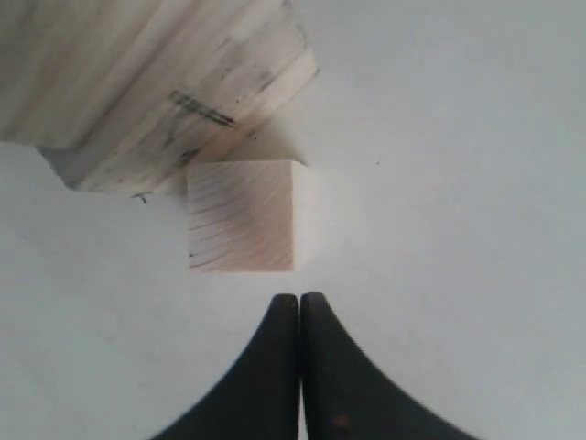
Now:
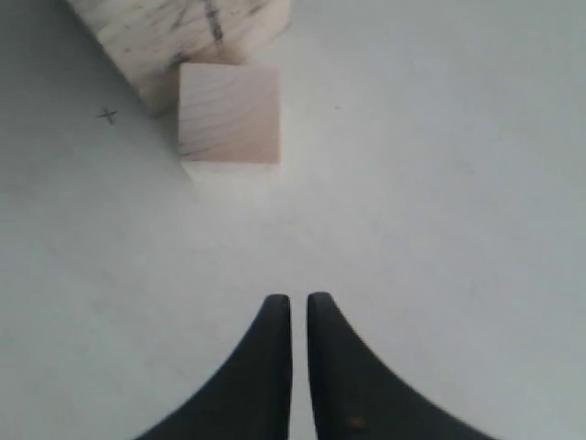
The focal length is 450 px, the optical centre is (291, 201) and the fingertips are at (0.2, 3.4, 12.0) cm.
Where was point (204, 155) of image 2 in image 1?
[215, 265]
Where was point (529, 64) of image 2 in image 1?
out of view
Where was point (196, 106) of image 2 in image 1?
[203, 213]
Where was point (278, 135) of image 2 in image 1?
[290, 238]
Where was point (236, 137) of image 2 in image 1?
[245, 244]
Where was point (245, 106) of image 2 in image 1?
[254, 207]
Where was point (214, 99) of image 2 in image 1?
[221, 203]
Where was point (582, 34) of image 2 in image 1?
out of view
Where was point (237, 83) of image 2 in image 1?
[244, 182]
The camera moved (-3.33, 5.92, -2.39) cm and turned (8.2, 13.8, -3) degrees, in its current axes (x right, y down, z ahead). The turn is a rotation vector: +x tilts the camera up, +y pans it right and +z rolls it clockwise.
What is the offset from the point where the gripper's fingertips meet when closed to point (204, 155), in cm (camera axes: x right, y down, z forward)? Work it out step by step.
Match in image 1: (215, 265)
Lens distortion: small
With the camera's turn undone = (215, 265) rotated by (-8.2, -13.8, 3) degrees = (86, 333)
Shift in y = 333 - 155 = 178 px
Pixels from centre = 333 - 201 = 132 px
Depth = (focal length * move down - pixels from centre * move ahead) / shift = (450 * 5.92 - 132 * (-2.39)) / 178 = (2664 - (-315.48)) / 178 = 2979.48 / 178 = 16.7 cm
Right of the camera = (x - centre x) * depth / focal length = (204 - 291) * 16.7 / 450 = -3.2 cm
Down from the camera = (y - centre y) * depth / focal length = (155 - 201) * 16.7 / 450 = -1.7 cm
From the fingertips = (right, down, depth) - fingertips = (-3.2, -1.7, 16.7) - (0.2, 3.4, 12.0) = (-3.4, -5.1, 4.7) cm
Between the fingers? no
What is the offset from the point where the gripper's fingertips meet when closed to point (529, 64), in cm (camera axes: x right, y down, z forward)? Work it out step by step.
Match in image 1: out of view, so can't triangulate
Estimated depth: about 22.7 cm
Right of the camera: about 11.9 cm
Down from the camera: about -6.8 cm
From the fingertips = (right, down, depth) - fingertips = (11.9, -6.8, 22.7) - (0.2, 3.4, 12.0) = (11.7, -10.2, 10.7) cm
Between the fingers? no
